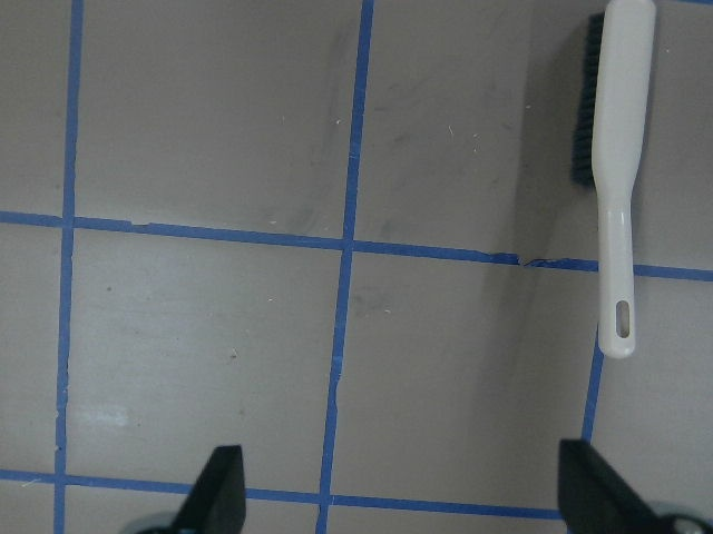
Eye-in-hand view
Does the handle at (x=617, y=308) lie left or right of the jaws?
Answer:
Right.
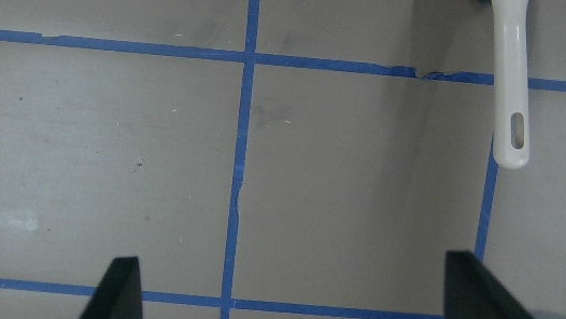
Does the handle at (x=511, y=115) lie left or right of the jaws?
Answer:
Right.
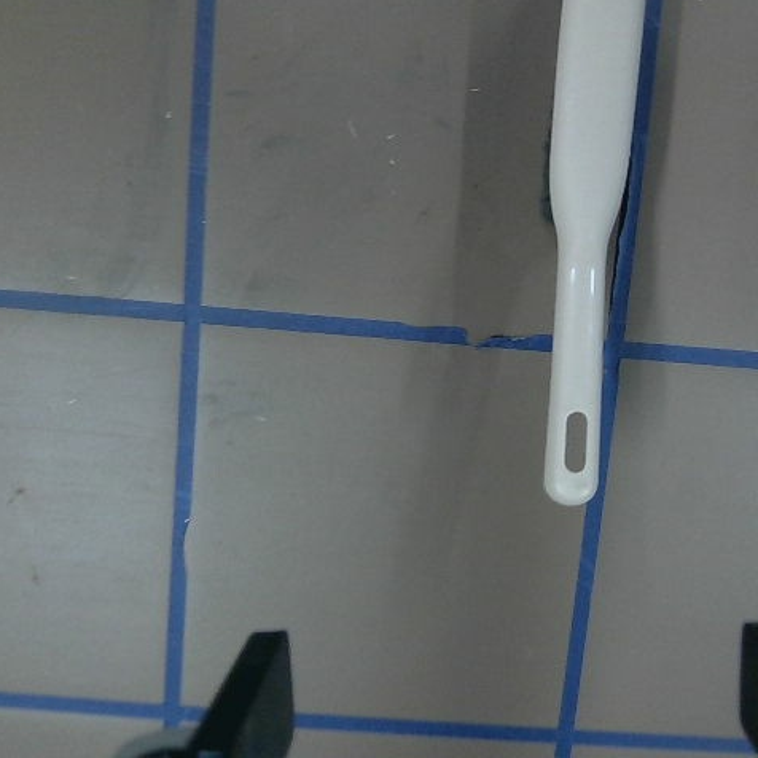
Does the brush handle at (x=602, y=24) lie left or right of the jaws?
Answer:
Right.
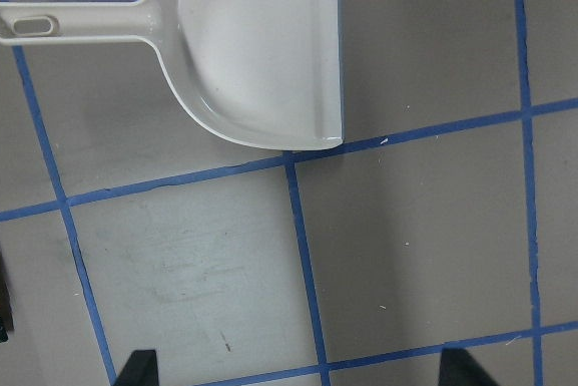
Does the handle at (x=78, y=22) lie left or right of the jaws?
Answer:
Left.
